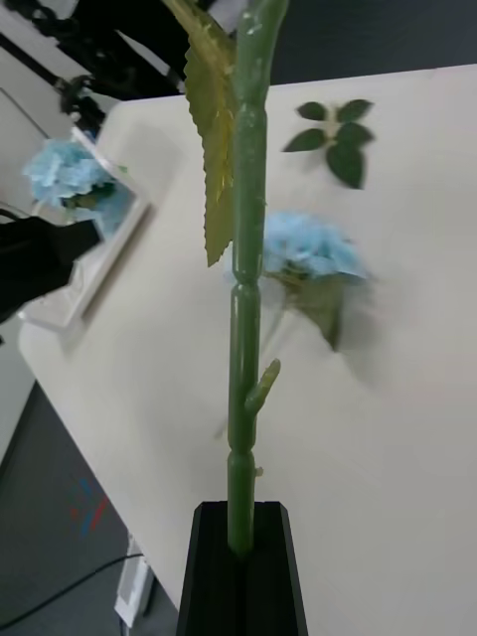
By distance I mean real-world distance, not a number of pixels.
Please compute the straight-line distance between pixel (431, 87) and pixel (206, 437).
Around 50.7cm, point to point.
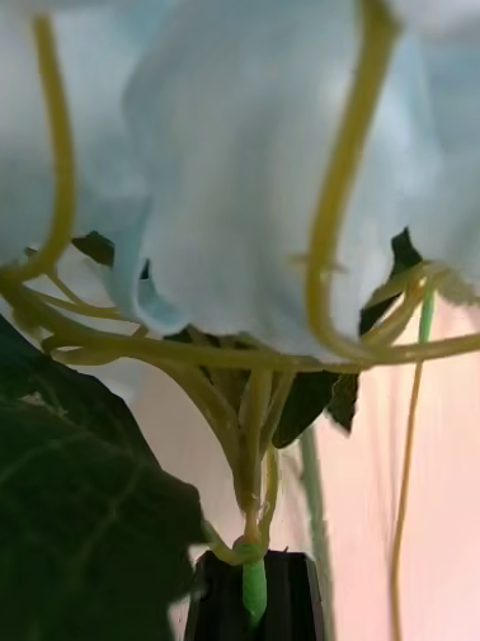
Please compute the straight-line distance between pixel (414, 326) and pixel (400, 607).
Around 13.0cm, point to point.
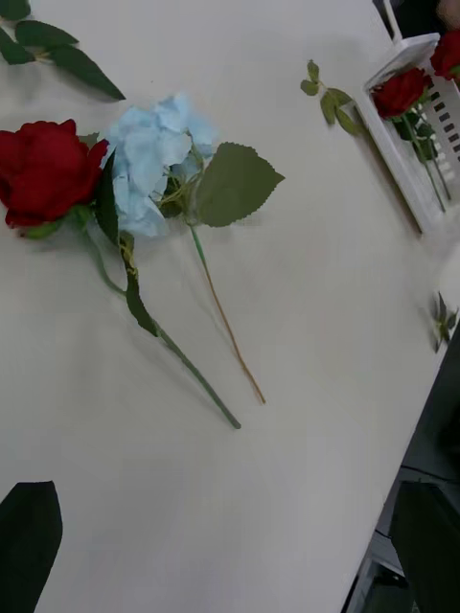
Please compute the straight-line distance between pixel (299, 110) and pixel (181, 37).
Around 21.7cm, point to point.
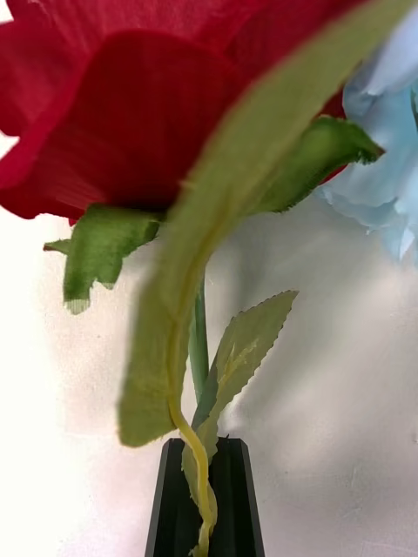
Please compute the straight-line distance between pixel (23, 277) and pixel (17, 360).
Around 3.5cm, point to point.
